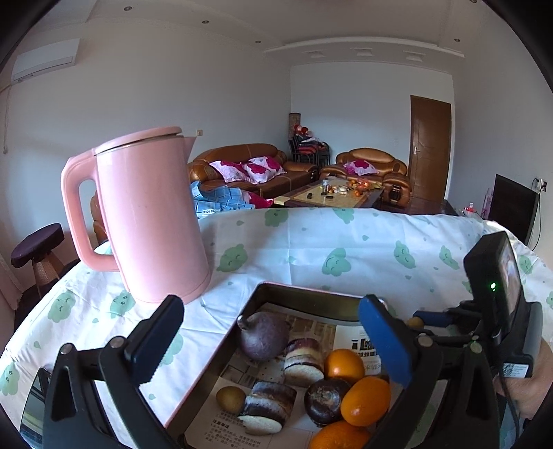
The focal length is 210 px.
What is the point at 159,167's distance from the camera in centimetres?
20.2

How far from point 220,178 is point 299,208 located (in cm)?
214.3

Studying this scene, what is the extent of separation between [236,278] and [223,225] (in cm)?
11.8

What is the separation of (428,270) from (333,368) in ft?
0.946

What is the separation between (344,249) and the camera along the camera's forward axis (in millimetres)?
364

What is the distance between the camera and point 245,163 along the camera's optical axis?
286.3 centimetres

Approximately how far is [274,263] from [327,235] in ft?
0.359

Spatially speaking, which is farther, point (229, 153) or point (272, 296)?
point (229, 153)

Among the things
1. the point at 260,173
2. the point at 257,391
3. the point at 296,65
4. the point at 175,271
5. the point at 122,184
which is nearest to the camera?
the point at 257,391

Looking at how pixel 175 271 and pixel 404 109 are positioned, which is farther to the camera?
pixel 404 109

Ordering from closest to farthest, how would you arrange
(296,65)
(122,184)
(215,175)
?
(122,184), (215,175), (296,65)

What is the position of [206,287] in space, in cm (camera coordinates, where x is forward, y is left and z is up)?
(29.2, 10.5, -9.4)

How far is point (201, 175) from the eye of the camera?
2.313 m

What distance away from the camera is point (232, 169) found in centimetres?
236.6

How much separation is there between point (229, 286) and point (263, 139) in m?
3.819

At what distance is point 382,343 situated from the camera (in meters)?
0.075

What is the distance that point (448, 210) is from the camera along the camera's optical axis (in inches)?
118.73

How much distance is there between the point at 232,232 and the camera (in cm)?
37.8

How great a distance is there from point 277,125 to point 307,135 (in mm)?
650

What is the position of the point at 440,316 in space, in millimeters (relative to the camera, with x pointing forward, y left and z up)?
(171, -189, -101)

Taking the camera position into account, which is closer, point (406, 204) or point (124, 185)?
point (124, 185)

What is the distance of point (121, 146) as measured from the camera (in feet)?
0.552

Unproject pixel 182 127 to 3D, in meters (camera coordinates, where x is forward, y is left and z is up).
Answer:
(2.328, 1.186, 1.260)
